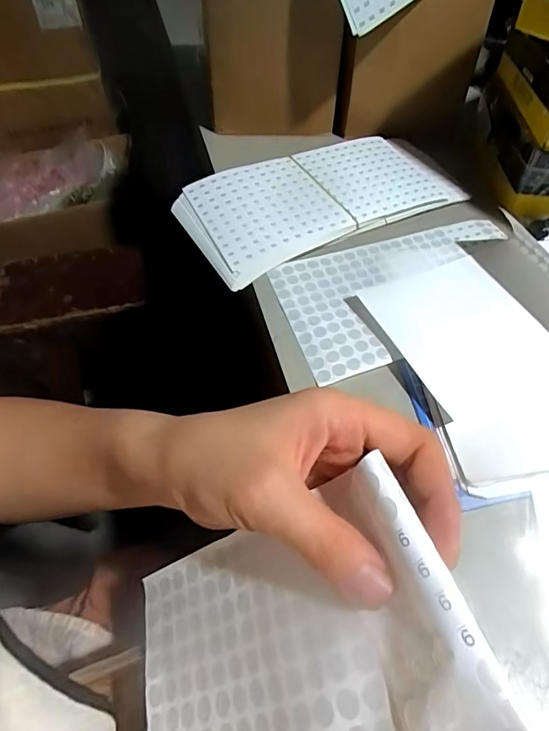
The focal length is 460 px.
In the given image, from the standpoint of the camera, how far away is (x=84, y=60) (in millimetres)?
887

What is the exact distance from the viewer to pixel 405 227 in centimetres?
43.5

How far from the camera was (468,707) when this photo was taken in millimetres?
160

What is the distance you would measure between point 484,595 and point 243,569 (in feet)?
0.43

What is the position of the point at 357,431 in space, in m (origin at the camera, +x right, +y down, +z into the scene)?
(0.037, 0.028, 0.201)

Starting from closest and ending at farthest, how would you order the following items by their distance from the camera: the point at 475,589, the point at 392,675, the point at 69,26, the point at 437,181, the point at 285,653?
the point at 392,675 → the point at 285,653 → the point at 475,589 → the point at 437,181 → the point at 69,26

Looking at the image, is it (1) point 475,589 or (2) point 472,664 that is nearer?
(2) point 472,664

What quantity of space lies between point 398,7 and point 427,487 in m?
0.43

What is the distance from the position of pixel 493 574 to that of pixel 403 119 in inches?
19.01

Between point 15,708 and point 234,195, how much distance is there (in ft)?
1.23

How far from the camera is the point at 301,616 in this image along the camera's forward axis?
21.8 cm

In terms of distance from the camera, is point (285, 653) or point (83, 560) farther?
point (83, 560)

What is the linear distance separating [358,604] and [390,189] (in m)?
0.36

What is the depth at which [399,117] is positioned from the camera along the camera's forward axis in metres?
0.51

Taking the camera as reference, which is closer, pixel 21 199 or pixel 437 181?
pixel 437 181

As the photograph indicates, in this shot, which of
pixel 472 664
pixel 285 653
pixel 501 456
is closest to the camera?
pixel 472 664

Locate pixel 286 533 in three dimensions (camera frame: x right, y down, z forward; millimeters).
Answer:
(6, 64, 187)

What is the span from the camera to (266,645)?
0.23 meters

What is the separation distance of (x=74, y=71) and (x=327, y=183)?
0.77m

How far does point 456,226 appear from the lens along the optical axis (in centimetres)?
40.9

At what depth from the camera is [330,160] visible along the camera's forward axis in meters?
0.45

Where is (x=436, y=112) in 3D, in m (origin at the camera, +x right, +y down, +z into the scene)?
(0.194, -0.303, 0.501)

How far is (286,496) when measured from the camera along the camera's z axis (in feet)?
0.60
